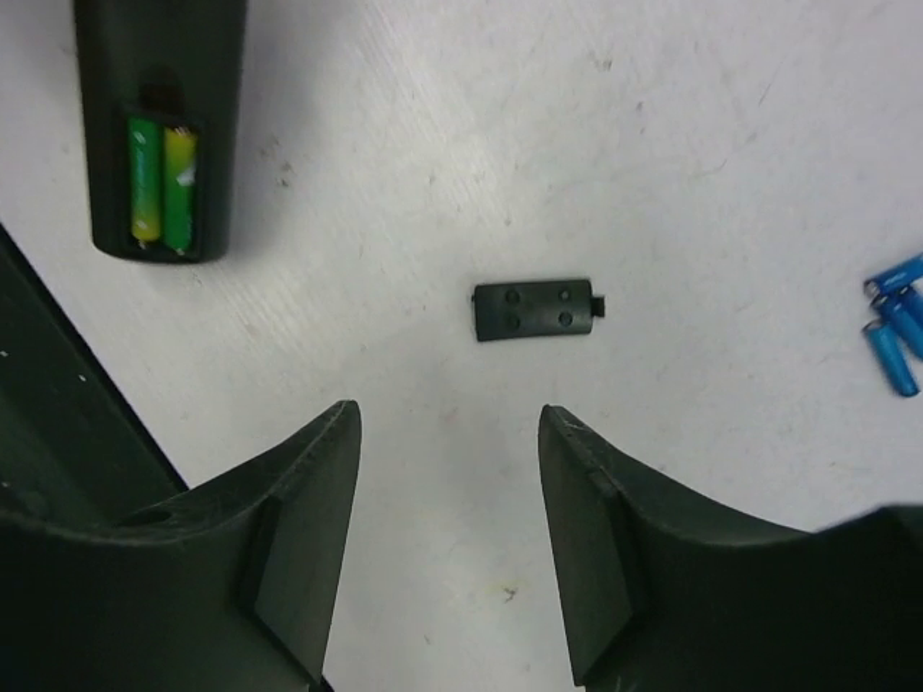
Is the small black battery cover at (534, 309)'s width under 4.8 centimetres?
Yes.

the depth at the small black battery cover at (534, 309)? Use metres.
0.266 metres.

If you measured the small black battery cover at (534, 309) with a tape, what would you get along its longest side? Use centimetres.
6.2 centimetres.

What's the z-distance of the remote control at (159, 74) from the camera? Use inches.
7.0 inches.

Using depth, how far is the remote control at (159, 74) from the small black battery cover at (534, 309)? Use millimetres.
172 millimetres.

